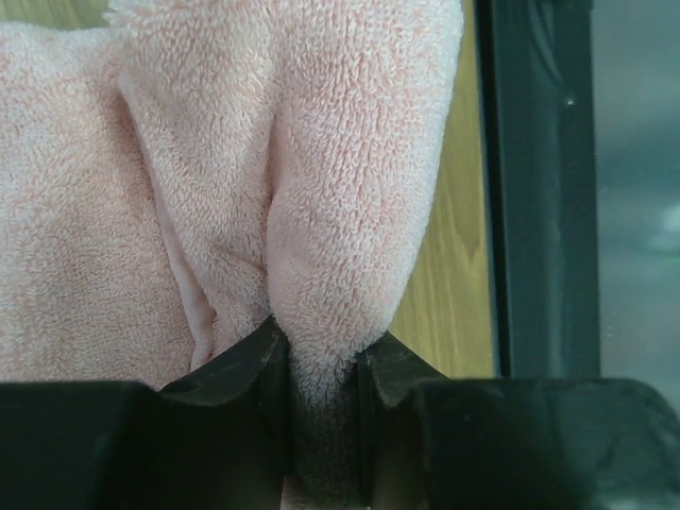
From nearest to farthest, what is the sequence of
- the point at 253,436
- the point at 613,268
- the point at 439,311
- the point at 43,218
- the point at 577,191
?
the point at 253,436 < the point at 43,218 < the point at 439,311 < the point at 577,191 < the point at 613,268

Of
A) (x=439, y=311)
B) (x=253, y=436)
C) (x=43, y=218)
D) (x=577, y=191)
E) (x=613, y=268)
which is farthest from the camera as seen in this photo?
(x=613, y=268)

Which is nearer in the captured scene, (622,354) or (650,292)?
(622,354)

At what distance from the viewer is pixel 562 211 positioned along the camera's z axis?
28.2cm

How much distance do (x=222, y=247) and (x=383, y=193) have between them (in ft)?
0.133

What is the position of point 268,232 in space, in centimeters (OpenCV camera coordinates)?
(-1.8, -0.7, 9.8)

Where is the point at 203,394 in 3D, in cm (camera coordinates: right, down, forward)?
(-2.3, 2.2, 6.8)

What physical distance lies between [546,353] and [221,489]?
0.266 metres

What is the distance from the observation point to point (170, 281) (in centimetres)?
11.2

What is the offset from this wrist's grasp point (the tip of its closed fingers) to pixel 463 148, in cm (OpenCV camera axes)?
(6.7, -7.4, 6.1)

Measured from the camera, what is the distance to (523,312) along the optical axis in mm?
257

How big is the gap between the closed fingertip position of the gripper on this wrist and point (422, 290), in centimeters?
6.3

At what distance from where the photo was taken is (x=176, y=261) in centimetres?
11.0

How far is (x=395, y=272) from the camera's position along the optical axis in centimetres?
9.7

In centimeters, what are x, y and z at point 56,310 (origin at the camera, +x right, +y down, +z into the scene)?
(-7.1, 1.2, 10.2)

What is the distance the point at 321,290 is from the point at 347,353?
0.016 meters

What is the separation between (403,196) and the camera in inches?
3.64

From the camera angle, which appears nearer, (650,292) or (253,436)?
(253,436)

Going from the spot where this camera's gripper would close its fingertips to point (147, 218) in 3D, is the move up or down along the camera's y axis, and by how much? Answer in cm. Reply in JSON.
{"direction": "up", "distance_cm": 2.7}

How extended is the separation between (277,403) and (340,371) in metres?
0.016

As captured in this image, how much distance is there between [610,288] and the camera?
13.59 inches

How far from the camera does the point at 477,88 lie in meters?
0.218

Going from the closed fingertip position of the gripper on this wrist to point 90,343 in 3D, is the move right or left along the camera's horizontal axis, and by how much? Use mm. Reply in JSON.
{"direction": "left", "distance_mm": 59}

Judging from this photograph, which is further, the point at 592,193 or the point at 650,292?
the point at 650,292

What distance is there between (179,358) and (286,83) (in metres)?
0.079

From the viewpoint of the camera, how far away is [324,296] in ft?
0.307

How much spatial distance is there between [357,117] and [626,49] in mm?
372
